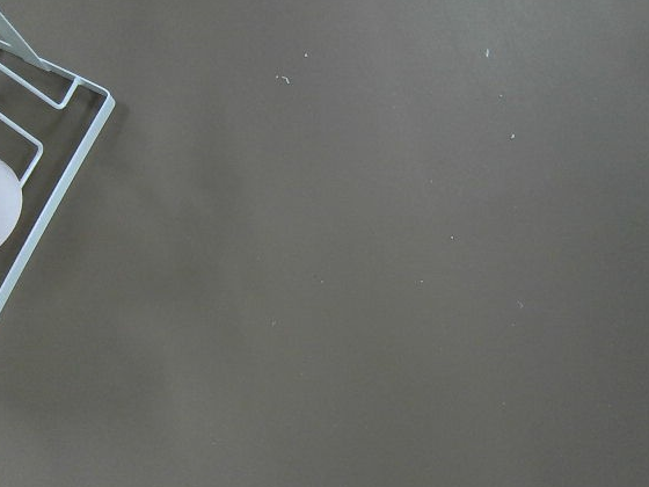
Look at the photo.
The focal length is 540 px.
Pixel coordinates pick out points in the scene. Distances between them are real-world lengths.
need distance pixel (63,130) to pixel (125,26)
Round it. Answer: Around 9 centimeters, point to point.
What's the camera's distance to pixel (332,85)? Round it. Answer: Maybe 42 centimeters.
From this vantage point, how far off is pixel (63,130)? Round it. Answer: Roughly 39 centimeters.
